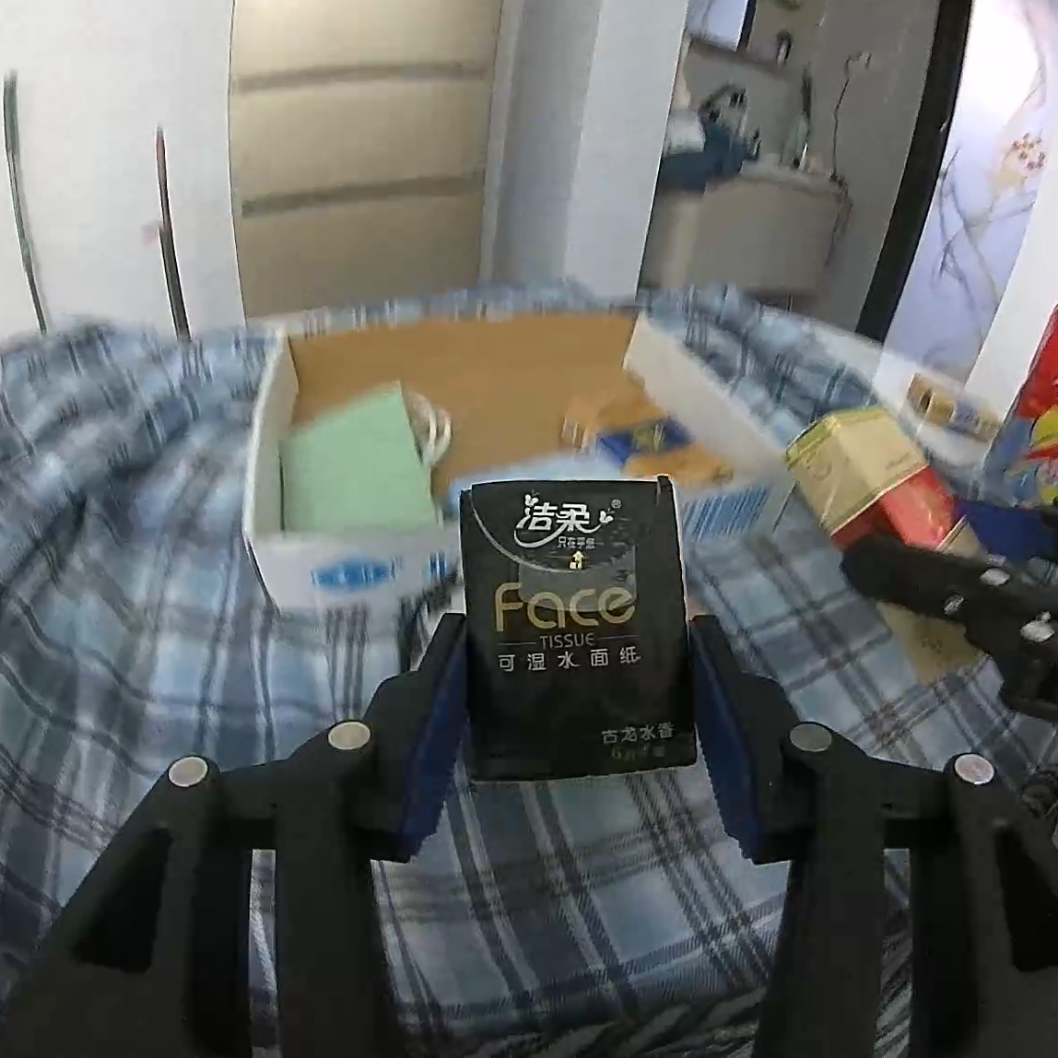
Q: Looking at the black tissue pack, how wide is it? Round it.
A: roughly 5 cm
